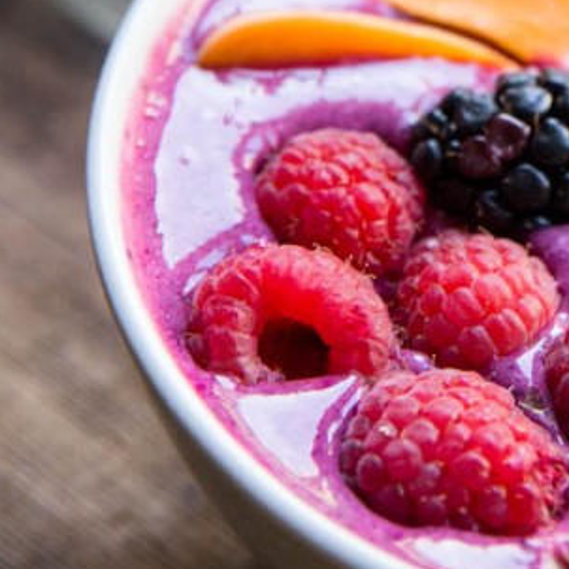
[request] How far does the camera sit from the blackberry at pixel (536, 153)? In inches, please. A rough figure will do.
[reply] It's roughly 15 in from the lens.
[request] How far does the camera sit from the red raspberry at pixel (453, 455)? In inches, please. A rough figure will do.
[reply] It's roughly 14 in from the lens.
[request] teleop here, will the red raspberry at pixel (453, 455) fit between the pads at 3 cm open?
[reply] Yep
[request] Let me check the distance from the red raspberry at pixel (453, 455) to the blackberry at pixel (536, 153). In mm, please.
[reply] They're about 44 mm apart.
